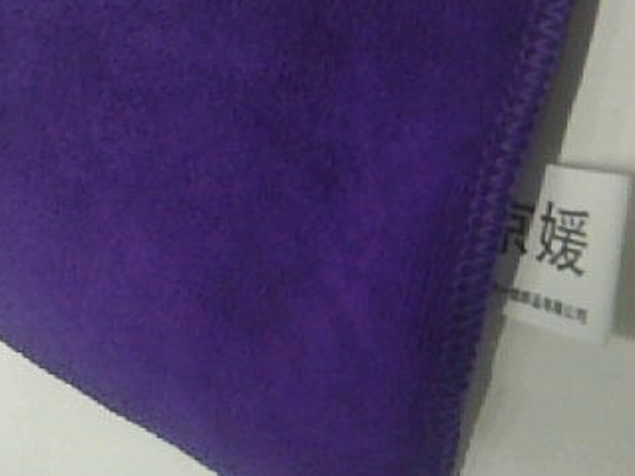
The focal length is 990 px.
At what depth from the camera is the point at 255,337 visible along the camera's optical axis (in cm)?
19.5

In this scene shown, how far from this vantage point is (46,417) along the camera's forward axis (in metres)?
0.248

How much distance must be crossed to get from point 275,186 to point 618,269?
7.1 centimetres

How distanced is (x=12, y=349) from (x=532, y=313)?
5.96 inches

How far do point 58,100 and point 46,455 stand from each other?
8.7 centimetres

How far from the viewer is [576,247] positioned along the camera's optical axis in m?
0.145

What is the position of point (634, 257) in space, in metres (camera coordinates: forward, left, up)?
(0.143, -0.046, -0.003)

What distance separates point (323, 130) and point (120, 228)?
2.36 inches

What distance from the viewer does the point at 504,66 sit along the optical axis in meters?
0.151

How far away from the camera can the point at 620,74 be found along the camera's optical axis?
0.141 metres

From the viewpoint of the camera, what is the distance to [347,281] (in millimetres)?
178

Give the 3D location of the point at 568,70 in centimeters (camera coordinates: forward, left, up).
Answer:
(14.6, -3.7, 2.4)

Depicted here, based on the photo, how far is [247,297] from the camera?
0.641 ft

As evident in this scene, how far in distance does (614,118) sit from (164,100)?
0.097 metres

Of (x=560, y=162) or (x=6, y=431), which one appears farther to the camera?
(x=6, y=431)

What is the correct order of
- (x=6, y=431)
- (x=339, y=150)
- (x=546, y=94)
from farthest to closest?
(x=6, y=431), (x=339, y=150), (x=546, y=94)

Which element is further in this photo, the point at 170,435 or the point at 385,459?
the point at 170,435

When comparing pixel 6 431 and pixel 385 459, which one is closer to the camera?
pixel 385 459

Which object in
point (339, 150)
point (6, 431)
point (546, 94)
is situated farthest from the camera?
point (6, 431)

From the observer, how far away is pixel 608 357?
14.7 centimetres

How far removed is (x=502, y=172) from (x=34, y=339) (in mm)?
135

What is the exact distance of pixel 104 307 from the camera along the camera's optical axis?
0.732 feet

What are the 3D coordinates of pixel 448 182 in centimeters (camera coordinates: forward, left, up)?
(16.0, -2.1, 0.9)
